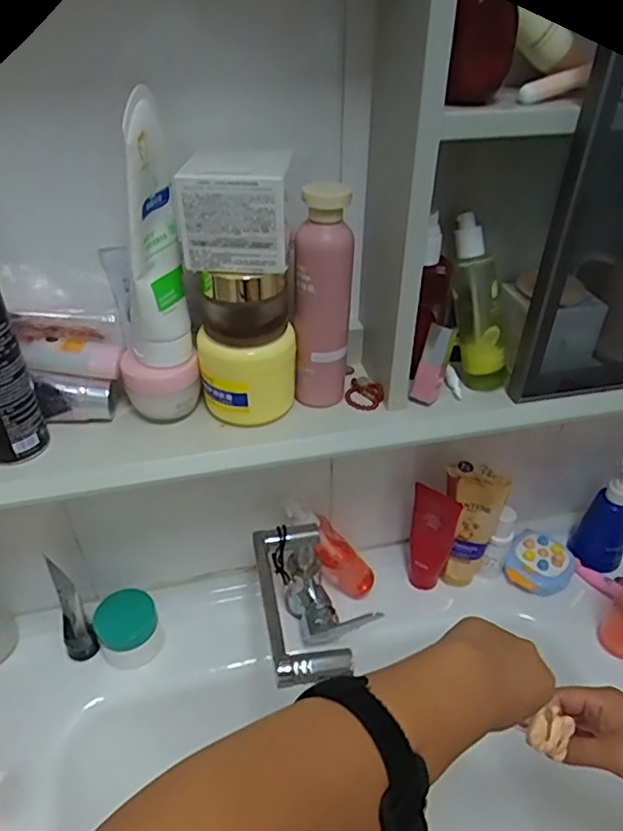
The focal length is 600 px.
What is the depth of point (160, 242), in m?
0.41
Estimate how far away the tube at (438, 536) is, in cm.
73.5
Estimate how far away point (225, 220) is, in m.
0.40
